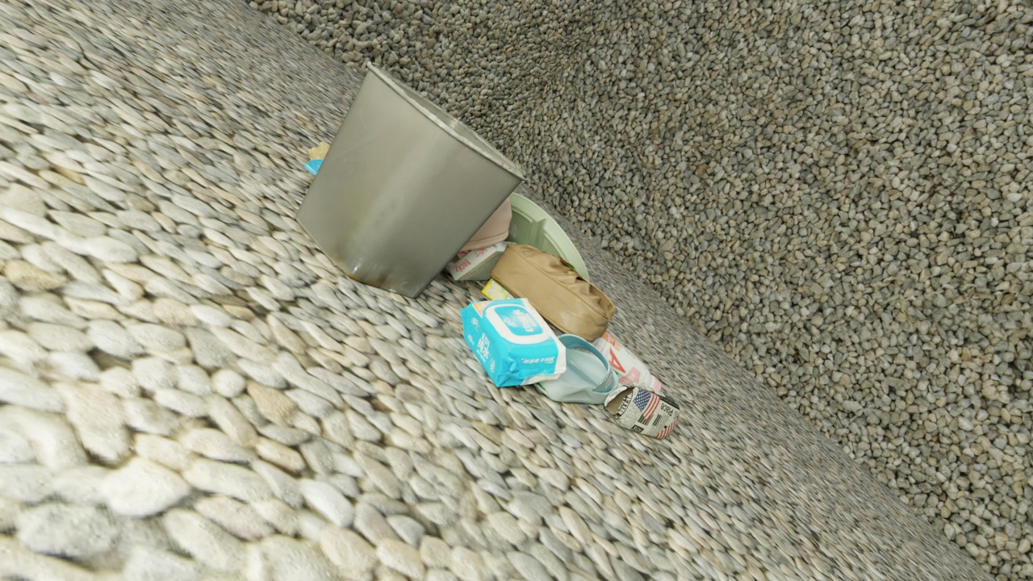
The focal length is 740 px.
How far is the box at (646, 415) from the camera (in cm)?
110.9
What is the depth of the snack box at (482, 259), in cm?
124.5
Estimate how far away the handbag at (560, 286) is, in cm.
117.1
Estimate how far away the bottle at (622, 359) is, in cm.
127.2
